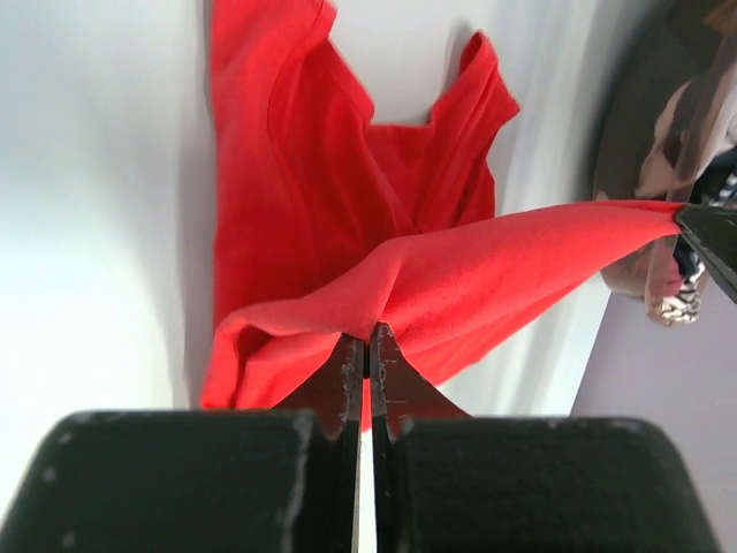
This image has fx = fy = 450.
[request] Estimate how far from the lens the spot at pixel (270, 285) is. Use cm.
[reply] 22.7 cm
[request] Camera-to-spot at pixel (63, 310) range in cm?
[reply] 18.1 cm
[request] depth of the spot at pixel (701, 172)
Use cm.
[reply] 39.9 cm
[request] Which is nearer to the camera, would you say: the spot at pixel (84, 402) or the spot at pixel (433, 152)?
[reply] the spot at pixel (84, 402)
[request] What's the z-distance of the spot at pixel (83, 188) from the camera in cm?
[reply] 17.4 cm
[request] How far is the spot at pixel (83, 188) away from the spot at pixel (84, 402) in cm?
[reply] 9.7 cm
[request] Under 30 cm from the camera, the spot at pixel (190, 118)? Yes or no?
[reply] yes
